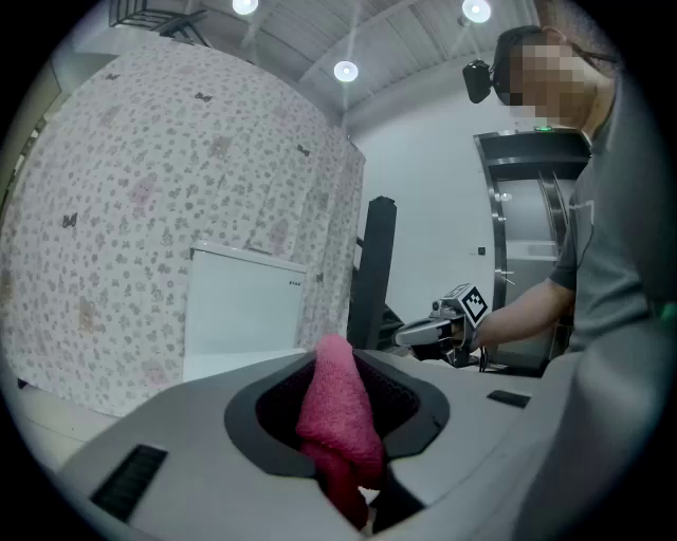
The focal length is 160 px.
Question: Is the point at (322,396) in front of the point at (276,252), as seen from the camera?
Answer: yes

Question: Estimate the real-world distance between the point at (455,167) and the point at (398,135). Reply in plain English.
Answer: roughly 1.364 meters

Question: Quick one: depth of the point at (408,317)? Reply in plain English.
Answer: I'd say 2.002 meters.

